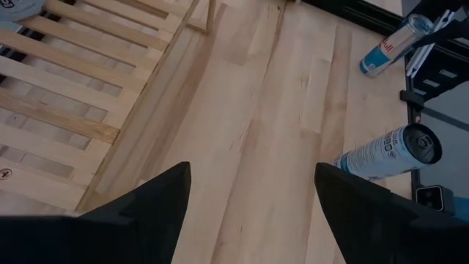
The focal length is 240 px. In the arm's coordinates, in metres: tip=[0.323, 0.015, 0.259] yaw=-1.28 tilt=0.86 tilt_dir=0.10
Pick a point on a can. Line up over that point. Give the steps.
Can: pixel (406, 149)
Going straight down, the gripper lands at: (203, 233)
Offset right in the image ≈ 0.225 m
Offset up in the image ≈ 0.083 m
Image right, in the arm's axes = (cos(yaw), sin(yaw)) = (cos(-1.28), sin(-1.28)) = (0.287, -0.958)
Image up, in the arm's axes = (-sin(yaw), cos(yaw)) = (0.958, 0.287)
Move = offset right × image right + offset up × image up = 0.225 × (0.287, -0.958) + 0.083 × (0.958, 0.287) = (0.144, -0.192) m
New position = tip + move = (0.323, 0.015) + (0.144, -0.192) = (0.467, -0.177) m
Distance to move = √(0.144² + (-0.192)²) = 0.240 m
Lined up already (within 0.02 m)? 0.240 ≥ 0.02, so no
